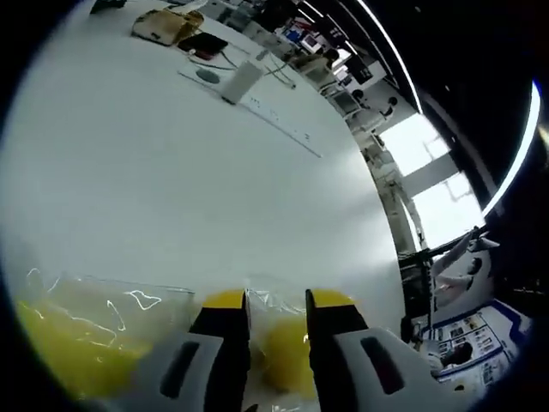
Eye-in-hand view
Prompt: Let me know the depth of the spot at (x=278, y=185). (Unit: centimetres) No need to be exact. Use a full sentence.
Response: The spot at (x=278, y=185) has a depth from the camera of 21 centimeters.

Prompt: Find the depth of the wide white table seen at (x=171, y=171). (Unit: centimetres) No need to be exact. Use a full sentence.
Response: The camera is separated from the wide white table seen at (x=171, y=171) by 12 centimeters.

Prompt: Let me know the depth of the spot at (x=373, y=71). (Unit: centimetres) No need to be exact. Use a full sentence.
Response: Relative to the camera, the spot at (x=373, y=71) sits at a depth of 434 centimeters.

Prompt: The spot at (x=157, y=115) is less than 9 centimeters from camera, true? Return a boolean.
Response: False

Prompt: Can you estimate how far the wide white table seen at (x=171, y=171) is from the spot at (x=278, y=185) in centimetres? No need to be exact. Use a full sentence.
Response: The spot at (x=278, y=185) and the wide white table seen at (x=171, y=171) are 12 centimeters apart.

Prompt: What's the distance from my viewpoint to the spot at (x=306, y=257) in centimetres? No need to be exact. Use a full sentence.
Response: The spot at (x=306, y=257) lies at roughly 19 centimeters from the camera.

